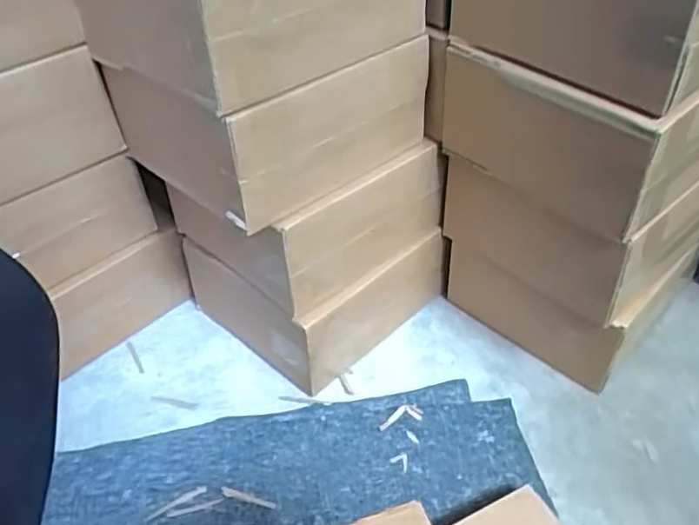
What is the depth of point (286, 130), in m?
0.639
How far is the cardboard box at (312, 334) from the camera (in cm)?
88.0
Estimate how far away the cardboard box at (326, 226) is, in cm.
78.6
